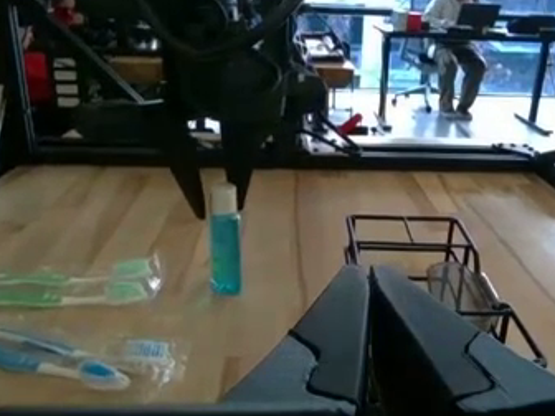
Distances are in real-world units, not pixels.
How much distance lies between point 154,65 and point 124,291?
1403 millimetres

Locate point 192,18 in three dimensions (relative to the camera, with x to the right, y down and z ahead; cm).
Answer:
(-5.0, -11.3, 32.4)

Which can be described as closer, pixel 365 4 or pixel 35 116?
pixel 35 116

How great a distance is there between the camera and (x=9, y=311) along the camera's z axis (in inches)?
16.83

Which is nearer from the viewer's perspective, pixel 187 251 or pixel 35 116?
pixel 187 251

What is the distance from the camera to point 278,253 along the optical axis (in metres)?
0.515

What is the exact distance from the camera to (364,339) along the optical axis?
2.90 inches

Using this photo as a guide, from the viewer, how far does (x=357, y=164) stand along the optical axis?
74.6 centimetres

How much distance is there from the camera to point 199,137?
79.1 cm

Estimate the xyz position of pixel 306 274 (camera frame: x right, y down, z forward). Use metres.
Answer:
(0.027, 0.059, 0.478)

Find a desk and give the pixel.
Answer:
(499,35)

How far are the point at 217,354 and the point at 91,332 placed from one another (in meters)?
0.096

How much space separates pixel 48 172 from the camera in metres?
0.728

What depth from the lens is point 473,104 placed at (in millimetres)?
4237

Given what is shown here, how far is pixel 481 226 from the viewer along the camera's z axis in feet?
1.866

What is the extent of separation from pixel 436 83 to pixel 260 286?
13.732 ft

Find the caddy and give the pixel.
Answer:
(430, 281)

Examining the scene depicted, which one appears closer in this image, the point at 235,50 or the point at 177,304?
the point at 235,50

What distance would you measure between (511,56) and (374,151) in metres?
3.981
